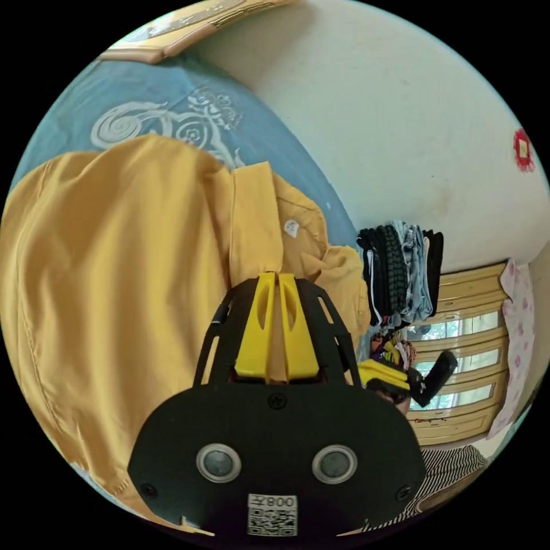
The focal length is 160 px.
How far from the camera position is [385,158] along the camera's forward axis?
15.42 inches

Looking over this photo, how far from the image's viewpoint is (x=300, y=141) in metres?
0.395

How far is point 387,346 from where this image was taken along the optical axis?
766 mm

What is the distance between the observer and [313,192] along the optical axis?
1.281 feet

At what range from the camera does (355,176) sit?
1.616 ft

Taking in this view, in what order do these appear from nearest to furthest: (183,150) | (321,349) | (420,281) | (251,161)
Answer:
(321,349)
(183,150)
(251,161)
(420,281)

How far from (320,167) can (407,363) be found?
1.071m

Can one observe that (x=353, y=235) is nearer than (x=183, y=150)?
No

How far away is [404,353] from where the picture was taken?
27.49 inches

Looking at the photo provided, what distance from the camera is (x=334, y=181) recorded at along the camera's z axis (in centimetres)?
53.3

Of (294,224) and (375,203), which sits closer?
(294,224)

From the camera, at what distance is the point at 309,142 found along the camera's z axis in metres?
0.396

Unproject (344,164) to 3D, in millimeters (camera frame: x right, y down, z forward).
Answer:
(241, -408, 455)

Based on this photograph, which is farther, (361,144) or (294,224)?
(361,144)

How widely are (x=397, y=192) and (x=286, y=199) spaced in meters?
0.620

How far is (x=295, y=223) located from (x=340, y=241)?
11.59 inches

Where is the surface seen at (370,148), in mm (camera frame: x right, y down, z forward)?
(315, -436, 374)

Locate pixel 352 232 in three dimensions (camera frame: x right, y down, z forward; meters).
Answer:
(0.349, -0.215, 0.680)

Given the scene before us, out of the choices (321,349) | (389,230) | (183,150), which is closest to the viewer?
(321,349)

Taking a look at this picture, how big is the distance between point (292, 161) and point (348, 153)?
10.22 inches

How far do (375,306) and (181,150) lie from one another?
789 millimetres

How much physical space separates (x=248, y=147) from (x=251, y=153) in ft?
0.044

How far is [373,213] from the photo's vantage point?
65.2cm
